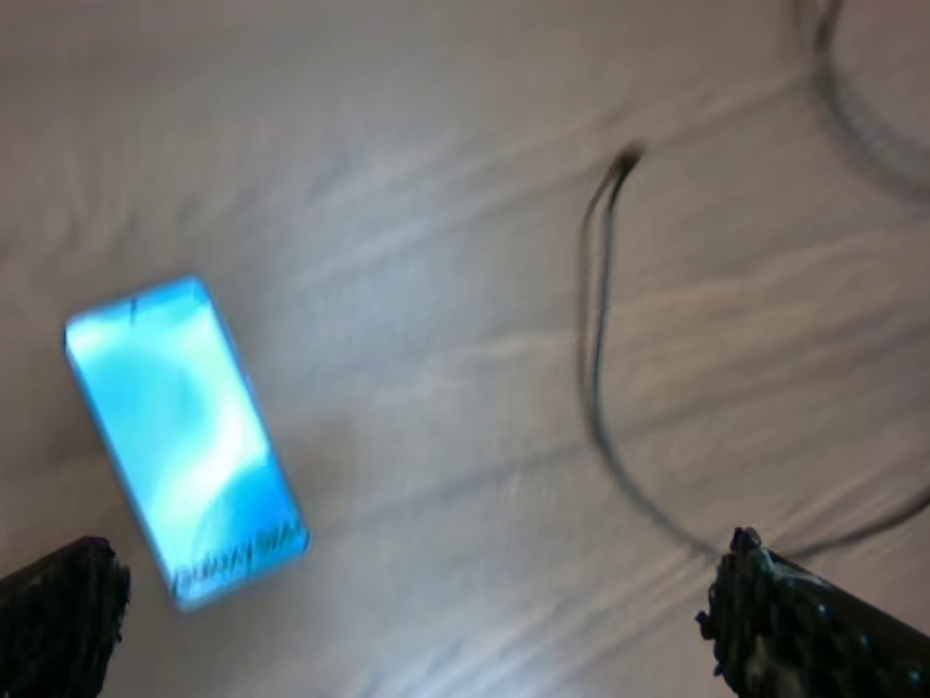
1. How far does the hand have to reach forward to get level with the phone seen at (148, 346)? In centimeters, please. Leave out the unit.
21.5
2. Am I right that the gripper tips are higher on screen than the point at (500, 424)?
no
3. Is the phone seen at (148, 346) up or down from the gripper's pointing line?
down
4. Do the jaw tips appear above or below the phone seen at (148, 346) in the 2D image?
below
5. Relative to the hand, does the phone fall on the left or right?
left
